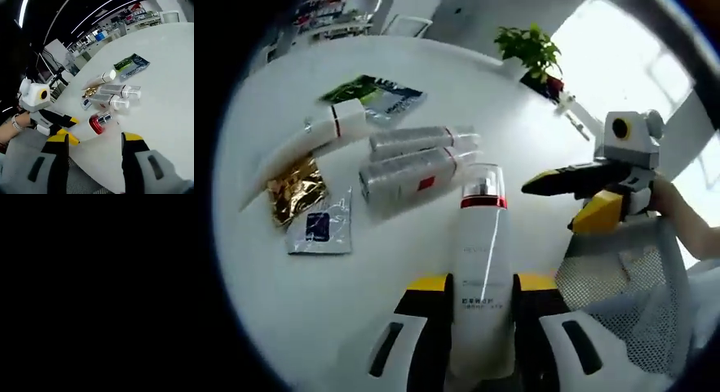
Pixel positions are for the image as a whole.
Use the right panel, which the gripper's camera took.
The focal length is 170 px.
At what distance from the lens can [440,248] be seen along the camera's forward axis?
134 millimetres

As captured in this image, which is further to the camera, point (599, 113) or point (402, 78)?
point (599, 113)

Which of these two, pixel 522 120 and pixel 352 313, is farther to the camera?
pixel 522 120

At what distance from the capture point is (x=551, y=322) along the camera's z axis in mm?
53

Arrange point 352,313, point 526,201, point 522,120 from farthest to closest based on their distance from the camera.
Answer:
1. point 522,120
2. point 526,201
3. point 352,313

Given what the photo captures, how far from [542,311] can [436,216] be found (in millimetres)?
113

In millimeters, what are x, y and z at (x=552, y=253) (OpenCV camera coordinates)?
(93, 65, 189)

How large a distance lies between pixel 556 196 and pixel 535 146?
0.416ft

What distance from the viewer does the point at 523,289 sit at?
8.0cm

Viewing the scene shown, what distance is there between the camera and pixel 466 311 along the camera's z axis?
0.275ft

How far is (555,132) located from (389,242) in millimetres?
542

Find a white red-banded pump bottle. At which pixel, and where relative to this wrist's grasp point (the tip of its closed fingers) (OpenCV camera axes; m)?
(480, 262), offset (0.005, -0.015, -0.028)

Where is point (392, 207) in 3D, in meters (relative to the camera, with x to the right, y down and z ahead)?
(-0.069, 0.006, 0.131)

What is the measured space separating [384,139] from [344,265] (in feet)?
0.35

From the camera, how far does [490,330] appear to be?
7.7 cm

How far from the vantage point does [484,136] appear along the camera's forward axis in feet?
0.82

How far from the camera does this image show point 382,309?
0.289 feet

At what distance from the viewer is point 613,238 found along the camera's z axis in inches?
7.52
